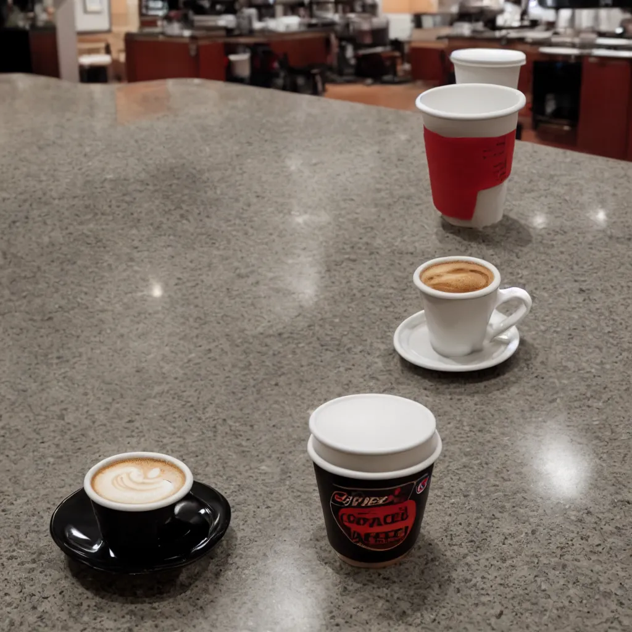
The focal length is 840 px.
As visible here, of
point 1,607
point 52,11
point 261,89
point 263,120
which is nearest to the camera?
point 1,607

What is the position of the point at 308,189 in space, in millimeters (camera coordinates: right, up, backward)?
(-14, 252, -1657)

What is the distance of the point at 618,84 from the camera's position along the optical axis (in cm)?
429

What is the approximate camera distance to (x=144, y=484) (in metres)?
0.71

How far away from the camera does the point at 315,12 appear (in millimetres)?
7207

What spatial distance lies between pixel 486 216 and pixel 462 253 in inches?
3.5

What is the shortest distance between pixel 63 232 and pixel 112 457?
0.84 meters

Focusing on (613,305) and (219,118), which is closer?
(613,305)

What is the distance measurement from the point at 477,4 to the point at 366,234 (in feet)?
15.7

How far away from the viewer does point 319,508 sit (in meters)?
0.81

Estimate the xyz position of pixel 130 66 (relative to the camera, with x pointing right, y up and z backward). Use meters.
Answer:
(-1.33, 1.79, -5.98)

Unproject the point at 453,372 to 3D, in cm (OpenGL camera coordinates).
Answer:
(17, -7, -104)

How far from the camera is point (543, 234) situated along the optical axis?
142 cm

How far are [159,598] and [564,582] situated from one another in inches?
13.4

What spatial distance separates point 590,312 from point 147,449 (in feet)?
2.14

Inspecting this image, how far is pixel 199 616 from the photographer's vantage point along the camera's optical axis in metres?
0.68

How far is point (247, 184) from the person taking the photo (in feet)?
5.47

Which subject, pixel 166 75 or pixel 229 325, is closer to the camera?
pixel 229 325

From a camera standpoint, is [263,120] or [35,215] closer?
[35,215]

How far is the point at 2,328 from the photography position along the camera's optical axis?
1212mm

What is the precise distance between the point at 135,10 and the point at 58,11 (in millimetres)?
2145

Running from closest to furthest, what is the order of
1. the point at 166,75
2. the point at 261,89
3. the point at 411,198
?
the point at 411,198
the point at 261,89
the point at 166,75

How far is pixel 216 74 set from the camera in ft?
19.1
